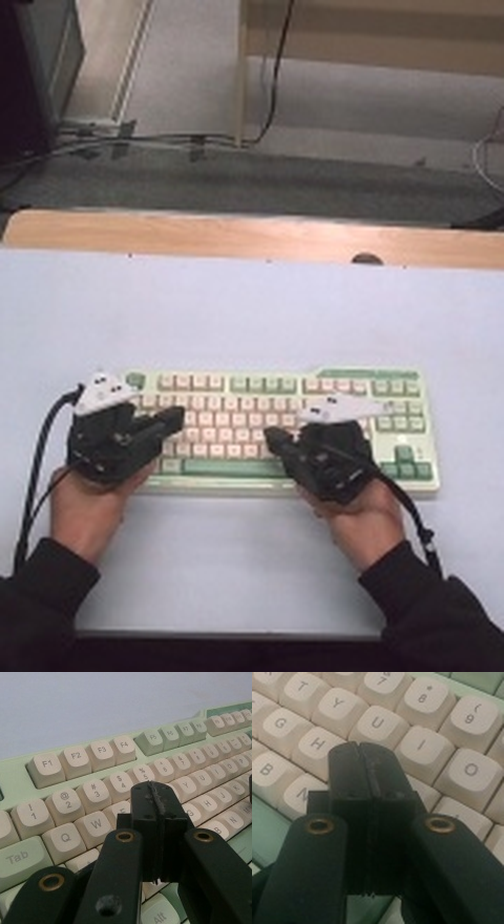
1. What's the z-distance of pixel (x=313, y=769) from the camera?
Looks like 5.0in.
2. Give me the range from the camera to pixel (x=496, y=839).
About 4.4in.
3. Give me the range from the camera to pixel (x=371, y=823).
It's 3.2in away.
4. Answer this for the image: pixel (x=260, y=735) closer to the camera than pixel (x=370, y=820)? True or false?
False
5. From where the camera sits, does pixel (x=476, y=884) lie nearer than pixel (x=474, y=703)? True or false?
True
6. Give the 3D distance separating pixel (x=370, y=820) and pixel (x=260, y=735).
About 3.0in.
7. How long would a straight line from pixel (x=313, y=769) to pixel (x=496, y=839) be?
About 2.6in apart.
